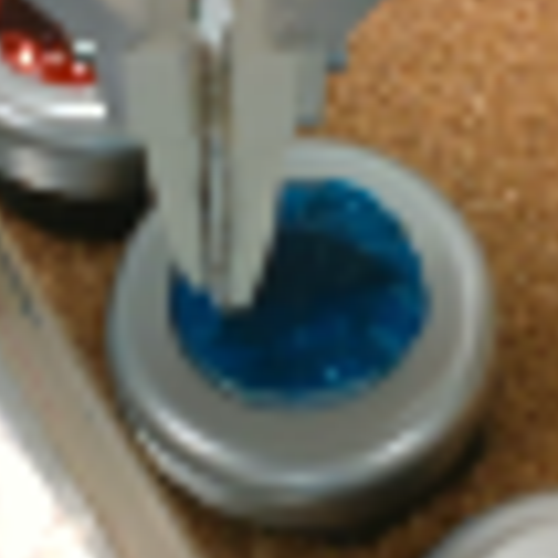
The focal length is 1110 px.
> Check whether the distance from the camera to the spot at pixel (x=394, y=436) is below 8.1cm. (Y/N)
N
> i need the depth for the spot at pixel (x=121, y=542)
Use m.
0.49m.
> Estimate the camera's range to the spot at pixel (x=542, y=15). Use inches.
Depth: 10in.
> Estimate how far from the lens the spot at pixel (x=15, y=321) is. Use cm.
34cm from the camera.
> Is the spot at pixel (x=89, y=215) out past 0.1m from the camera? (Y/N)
Y
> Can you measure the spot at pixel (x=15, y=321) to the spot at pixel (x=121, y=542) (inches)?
My estimate is 7in.
